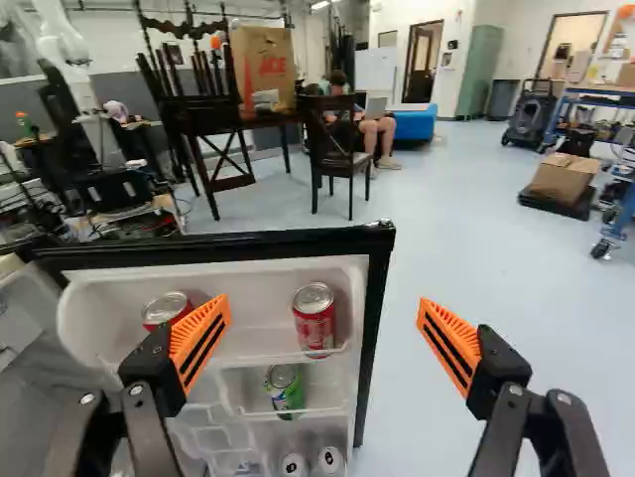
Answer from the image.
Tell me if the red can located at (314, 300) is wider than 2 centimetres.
Yes
